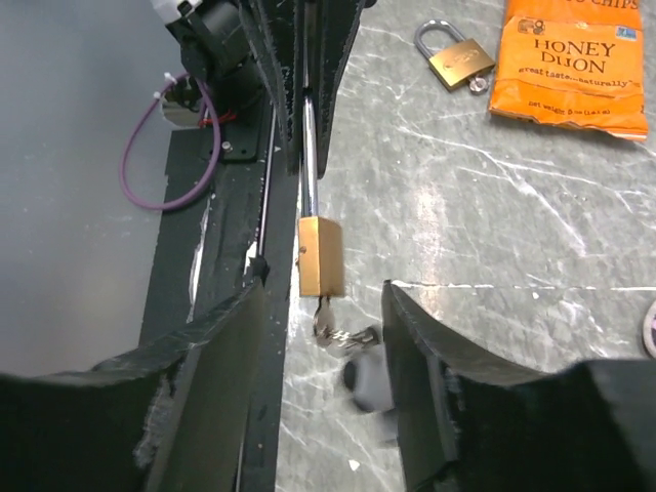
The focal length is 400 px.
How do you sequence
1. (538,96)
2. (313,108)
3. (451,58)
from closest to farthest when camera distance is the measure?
(313,108)
(538,96)
(451,58)

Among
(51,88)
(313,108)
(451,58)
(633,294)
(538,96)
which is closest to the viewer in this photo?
(313,108)

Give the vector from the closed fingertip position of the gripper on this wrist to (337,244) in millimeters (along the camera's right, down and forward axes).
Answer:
(6, -18, -6)

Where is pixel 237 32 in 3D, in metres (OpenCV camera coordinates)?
(-0.100, -0.216, 0.408)

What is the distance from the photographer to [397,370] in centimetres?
10.9

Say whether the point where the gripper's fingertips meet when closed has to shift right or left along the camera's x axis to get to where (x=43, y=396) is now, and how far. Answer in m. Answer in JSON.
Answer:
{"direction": "left", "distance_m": 0.026}

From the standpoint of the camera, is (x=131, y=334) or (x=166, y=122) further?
(x=166, y=122)

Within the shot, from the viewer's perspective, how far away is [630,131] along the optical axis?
0.44 metres

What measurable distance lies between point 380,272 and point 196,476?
35.9cm

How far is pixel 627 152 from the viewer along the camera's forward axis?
0.46 m

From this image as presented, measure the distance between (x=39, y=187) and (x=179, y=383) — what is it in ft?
1.84

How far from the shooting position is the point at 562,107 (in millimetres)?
467

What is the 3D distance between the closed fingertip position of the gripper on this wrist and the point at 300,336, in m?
0.28

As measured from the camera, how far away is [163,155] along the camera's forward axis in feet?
1.65

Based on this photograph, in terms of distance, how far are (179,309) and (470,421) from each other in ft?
1.40

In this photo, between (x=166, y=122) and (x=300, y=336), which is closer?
(x=300, y=336)

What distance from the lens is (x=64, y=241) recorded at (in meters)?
0.47

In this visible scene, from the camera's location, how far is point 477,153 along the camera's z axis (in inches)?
18.56

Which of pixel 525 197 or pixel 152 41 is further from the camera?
pixel 152 41

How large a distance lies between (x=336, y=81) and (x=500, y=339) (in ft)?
1.11

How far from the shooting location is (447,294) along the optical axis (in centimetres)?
41.8

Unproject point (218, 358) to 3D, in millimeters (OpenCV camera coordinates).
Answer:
(-27, 26, 93)

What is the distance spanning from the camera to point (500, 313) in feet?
1.33

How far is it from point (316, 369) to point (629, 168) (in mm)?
412

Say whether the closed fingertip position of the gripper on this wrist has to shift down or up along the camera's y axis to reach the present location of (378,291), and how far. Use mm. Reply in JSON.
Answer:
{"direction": "down", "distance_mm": 32}

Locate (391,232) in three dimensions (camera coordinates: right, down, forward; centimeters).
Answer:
(6.1, -1.3, 44.7)

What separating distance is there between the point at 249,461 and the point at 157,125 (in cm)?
41.6
